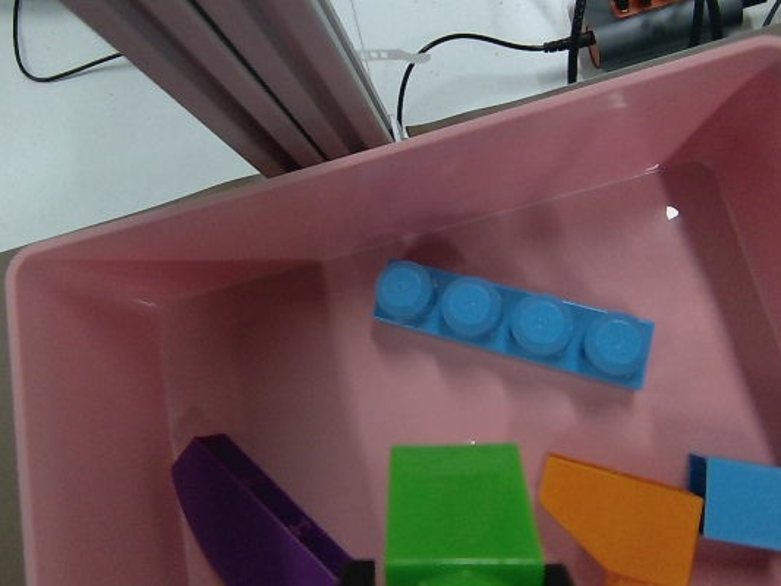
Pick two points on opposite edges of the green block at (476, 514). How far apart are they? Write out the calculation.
True size ≈ 3.1 cm
Endpoints: (389, 514), (532, 514)
Size in the image = 532 − 389 = 143 px
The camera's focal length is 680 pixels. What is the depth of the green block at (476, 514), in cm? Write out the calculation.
Depth = focal length × true size ÷ size in the image = 680 × 3.1 ÷ 143 = 14.7 cm
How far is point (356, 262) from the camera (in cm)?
36.0
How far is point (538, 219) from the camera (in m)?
0.346
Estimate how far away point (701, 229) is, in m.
0.329
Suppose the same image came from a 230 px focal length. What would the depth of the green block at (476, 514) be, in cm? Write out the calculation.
Depth = focal length × true size ÷ size in the image = 230 × 3.1 ÷ 143 = 5.0 cm
